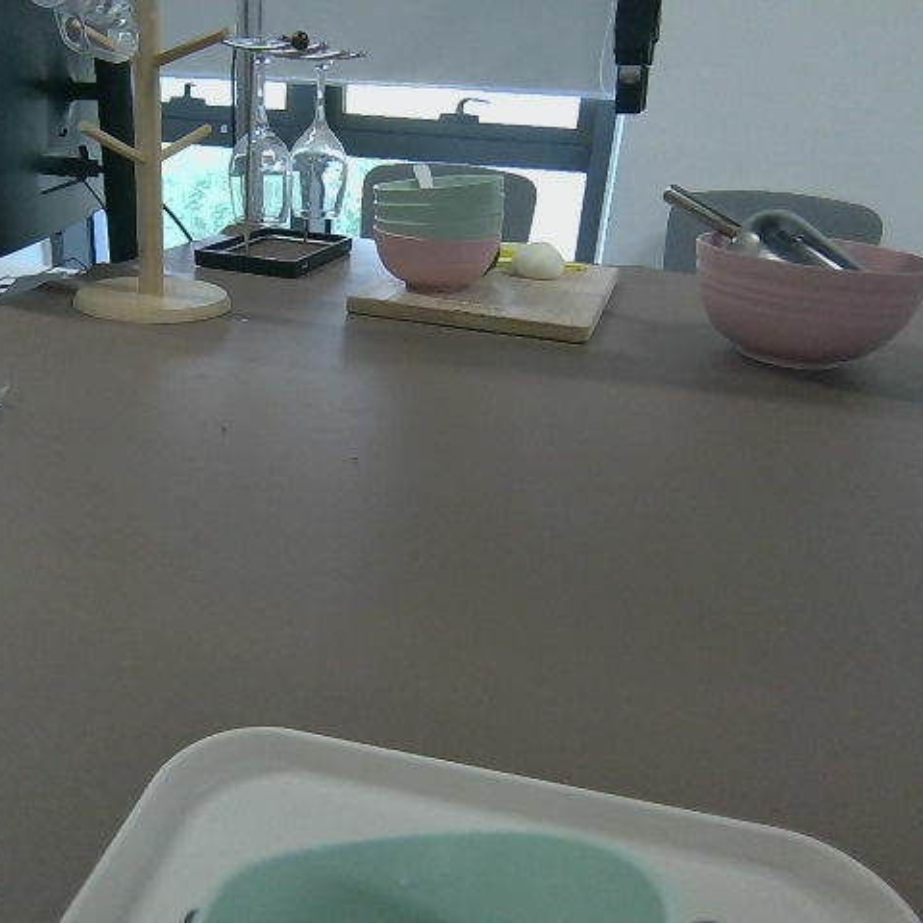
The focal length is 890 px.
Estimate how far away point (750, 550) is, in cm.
45.3
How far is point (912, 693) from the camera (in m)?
0.350
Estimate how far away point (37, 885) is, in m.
0.245
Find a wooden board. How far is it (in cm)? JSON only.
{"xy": [560, 308], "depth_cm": 87.2}
